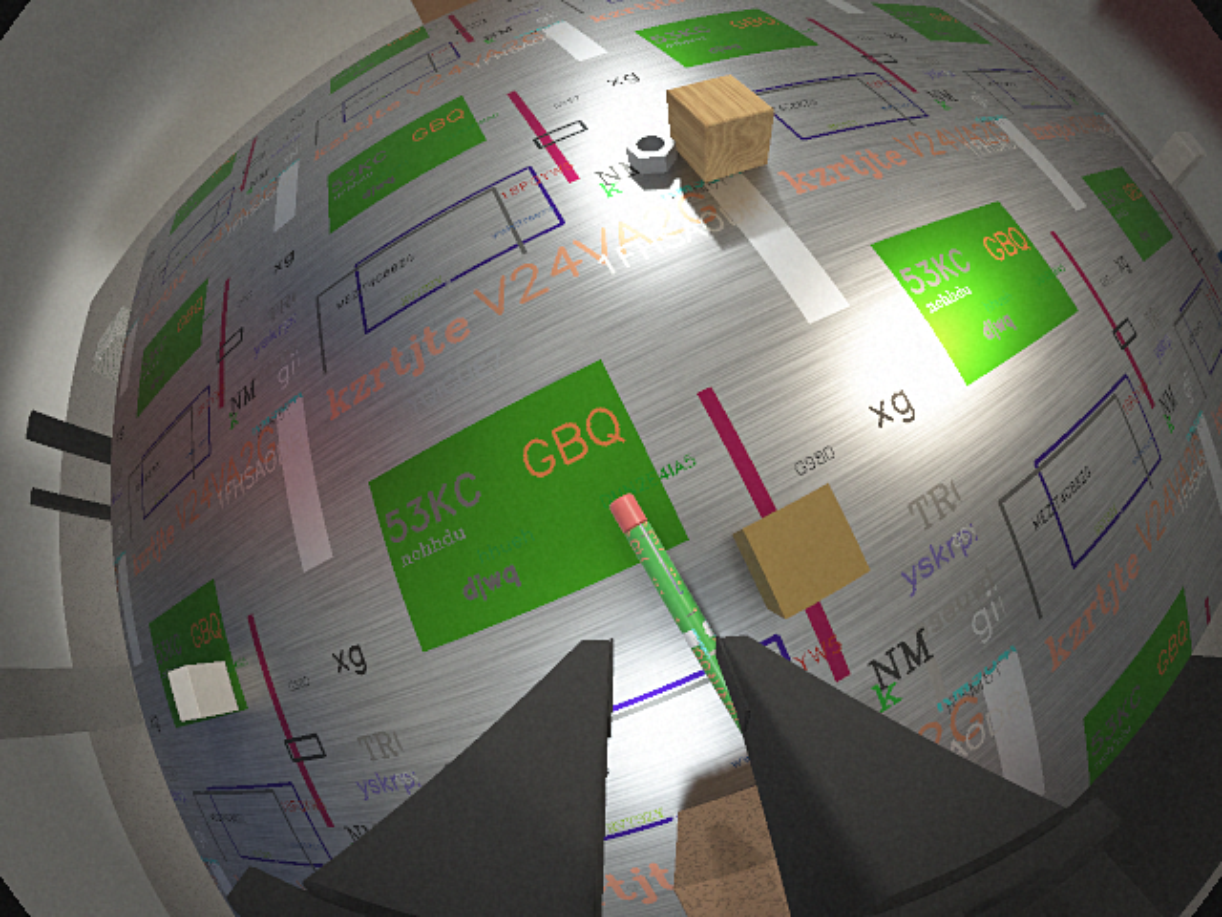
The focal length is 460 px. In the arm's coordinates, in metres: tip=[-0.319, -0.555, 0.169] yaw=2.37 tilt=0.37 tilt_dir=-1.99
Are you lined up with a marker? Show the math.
Marker: at (673, 593)
Where the gripper would land: (672, 610)
Error right in the picture: about 0.000 m
Error up in the picture: about 0.007 m
Picture right, in the arm's axes = (cos(yaw), sin(yaw)) = (cos(2.37), sin(2.37)) = (-0.717, 0.697)
Picture up, in the arm's axes = (-sin(yaw), cos(yaw)) = (-0.697, -0.717)
Move = error right * picture right + error up * picture up = 0.000 * (-0.717, 0.697) + 0.007 * (-0.697, -0.717) = (-0.005, -0.005) m
Target = tip + move = (-0.319, -0.555) + (-0.005, -0.005) = (-0.324, -0.560) m
Distance to move = sqrt((-0.005)^2 + (-0.005)^2) = 0.007 m
Lined up (within 0.02 m)? 0.007 < 0.02, so yes
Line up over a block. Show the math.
Block: at (800, 553)
Where the gripper would land: (672, 610)
Error right in the picture: about 0.046 m
Error up in the picture: about 0.021 m
Picture right, in the arm's axes = (cos(yaw), sin(yaw)) = (cos(2.37), sin(2.37)) = (-0.717, 0.697)
Picture up, in the arm's axes = (-sin(yaw), cos(yaw)) = (-0.697, -0.717)
Move = error right * picture right + error up * picture up = 0.046 * (-0.717, 0.697) + 0.021 * (-0.697, -0.717) = (-0.048, 0.017) m
Target = tip + move = (-0.319, -0.555) + (-0.048, 0.017) = (-0.367, -0.538) m
Distance to move = sqrt((-0.048)^2 + 0.017^2) = 0.051 m
Already lined up (within 0.02 m)? 0.051 >= 0.02, so no
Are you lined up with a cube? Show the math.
Cube: at (203, 690)
Where the gripper would land: (672, 610)
Error right in the picture: about -0.280 m
Error up in the picture: about -0.080 m
Picture right, in the arm's axes = (cos(yaw), sin(yaw)) = (cos(2.37), sin(2.37)) = (-0.717, 0.697)
Picture up, in the arm's axes = (-sin(yaw), cos(yaw)) = (-0.697, -0.717)
Move = error right * picture right + error up * picture up = -0.280 * (-0.717, 0.697) + (-0.080) * (-0.697, -0.717) = (0.257, -0.138) m
Target = tip + move = (-0.319, -0.555) + (0.257, -0.138) = (-0.062, -0.693) m
Distance to move = sqrt(0.257^2 + (-0.138)^2) = 0.292 m
Lined up (within 0.02 m)? 0.292 >= 0.02, so no
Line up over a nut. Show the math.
Nut: at (650, 144)
Where the gripper would land: (672, 610)
Error right in the picture: about 0.001 m
Error up in the picture: about 0.254 m
Picture right, in the arm's axes = (cos(yaw), sin(yaw)) = (cos(2.37), sin(2.37)) = (-0.717, 0.697)
Picture up, in the arm's axes = (-sin(yaw), cos(yaw)) = (-0.697, -0.717)
Move = error right * picture right + error up * picture up = 0.001 * (-0.717, 0.697) + 0.254 * (-0.697, -0.717) = (-0.178, -0.181) m
Target = tip + move = (-0.319, -0.555) + (-0.178, -0.181) = (-0.497, -0.736) m
Distance to move = sqrt((-0.178)^2 + (-0.181)^2) = 0.254 m
Already lined up (within 0.02 m)? 0.254 >= 0.02, so no
